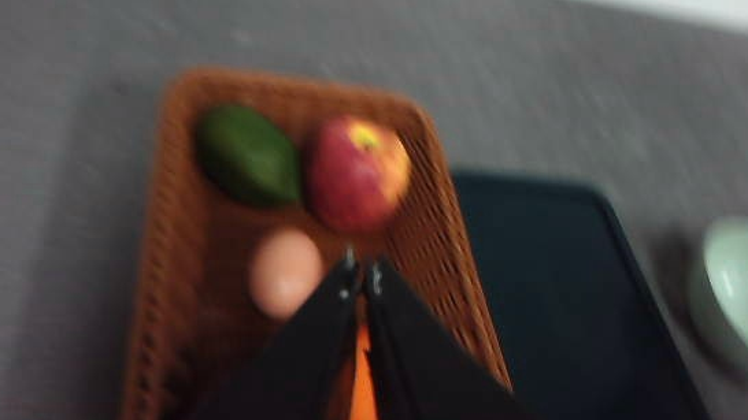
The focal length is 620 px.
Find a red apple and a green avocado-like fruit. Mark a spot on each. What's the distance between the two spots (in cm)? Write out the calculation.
Red apple: pixel (358, 166), depth ≈ 40.2 cm
Green avocado-like fruit: pixel (248, 156), depth ≈ 40.4 cm
Gap in the image plane ≈ 7.2 cm
Depth gap = 40.4 − 40.2 = 0.2 cm
Total distance = √(gap in the image plane² + depth gap²) = √(7.2² + 0.2²) = 7.2 cm
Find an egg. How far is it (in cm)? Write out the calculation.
Pixel: (285, 264)
Edges: (254, 303), (310, 239)
Apparent span = √((310 − 254)² + (303 − 239)²) = 85 px
Real span ≈ 5.2 cm
Distance = focal length × real span / apparent span = 620 × 5.2 / 85 = 37.9 cm
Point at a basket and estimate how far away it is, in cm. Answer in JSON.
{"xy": [196, 327], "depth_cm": 36.5}
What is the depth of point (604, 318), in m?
0.48
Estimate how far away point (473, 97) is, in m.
0.62
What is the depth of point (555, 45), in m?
0.74
